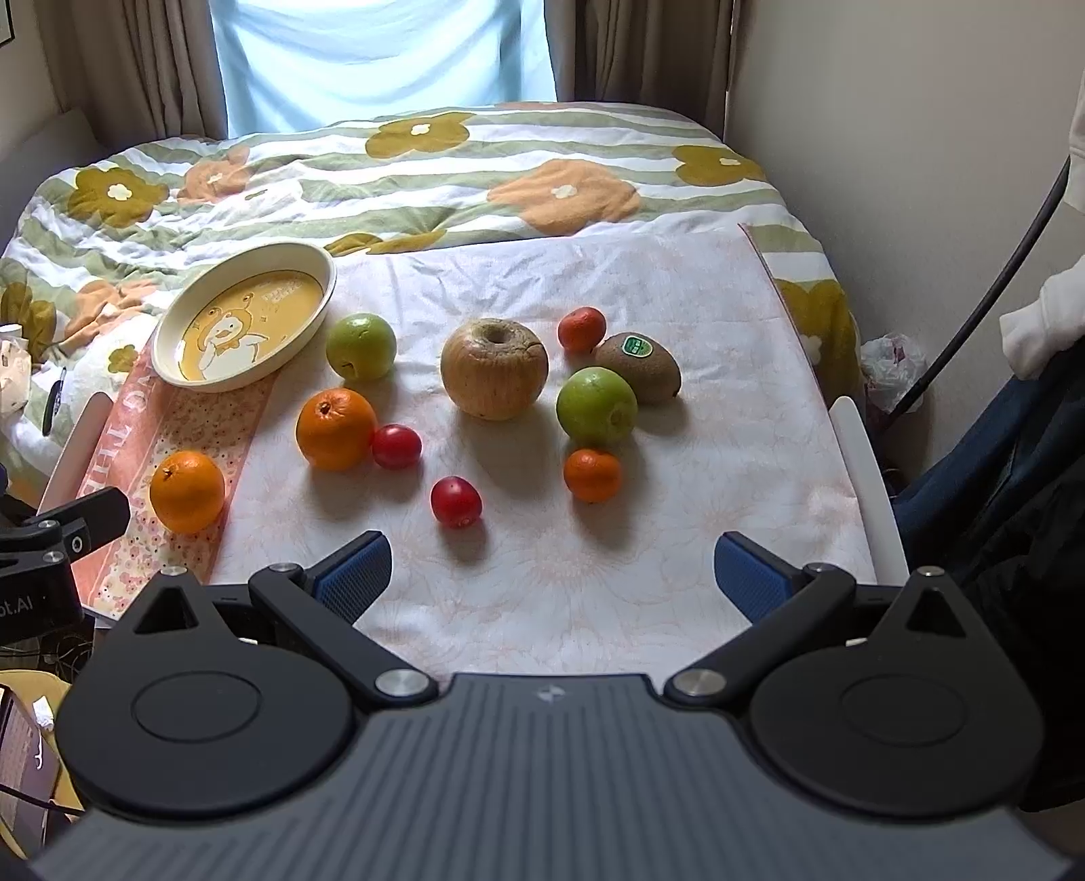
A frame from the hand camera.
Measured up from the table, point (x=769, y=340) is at 0 mm.
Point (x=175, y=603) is 211 mm above the table.
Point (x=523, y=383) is 44 mm above the table.
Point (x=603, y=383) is 44 mm above the table.
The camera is 289 mm above the table.
